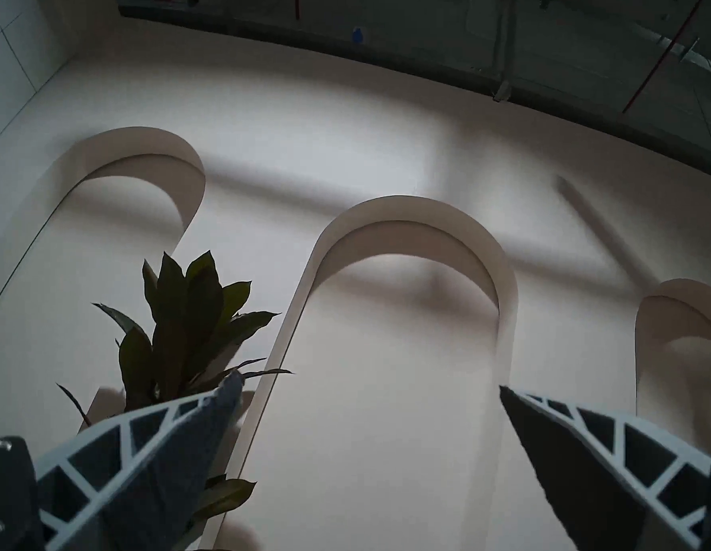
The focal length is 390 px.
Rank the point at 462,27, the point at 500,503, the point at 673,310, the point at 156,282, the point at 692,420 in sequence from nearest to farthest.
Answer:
the point at 156,282 → the point at 500,503 → the point at 692,420 → the point at 673,310 → the point at 462,27

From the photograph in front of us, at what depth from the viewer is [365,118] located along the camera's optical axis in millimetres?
1830

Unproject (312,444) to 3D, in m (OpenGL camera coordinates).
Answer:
(-0.155, -0.597, -1.347)

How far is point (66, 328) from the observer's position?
145.8cm

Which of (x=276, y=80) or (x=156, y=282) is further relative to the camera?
(x=276, y=80)

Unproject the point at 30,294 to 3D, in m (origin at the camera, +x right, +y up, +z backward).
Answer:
(-1.385, -0.073, -1.523)

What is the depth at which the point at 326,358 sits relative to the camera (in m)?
1.494

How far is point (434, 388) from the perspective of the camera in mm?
1450

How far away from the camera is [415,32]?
11.638 feet

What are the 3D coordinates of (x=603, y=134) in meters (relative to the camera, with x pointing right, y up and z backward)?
(1.326, 0.767, -1.910)

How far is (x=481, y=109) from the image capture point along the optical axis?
1.926m

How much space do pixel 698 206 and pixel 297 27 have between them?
2343mm

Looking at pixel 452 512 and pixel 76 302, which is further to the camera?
pixel 76 302

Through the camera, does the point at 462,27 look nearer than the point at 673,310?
No

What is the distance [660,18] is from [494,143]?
351.0cm

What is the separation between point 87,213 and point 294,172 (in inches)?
38.84

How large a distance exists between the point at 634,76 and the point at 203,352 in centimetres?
478.5

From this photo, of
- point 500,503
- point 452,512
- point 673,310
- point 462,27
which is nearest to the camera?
point 500,503

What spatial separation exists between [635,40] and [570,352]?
162.75 inches

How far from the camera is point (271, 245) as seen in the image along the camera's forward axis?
4.849 ft

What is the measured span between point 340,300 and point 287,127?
2.741 feet

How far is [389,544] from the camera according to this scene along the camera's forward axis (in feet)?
3.939

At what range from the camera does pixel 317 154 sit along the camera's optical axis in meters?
1.707
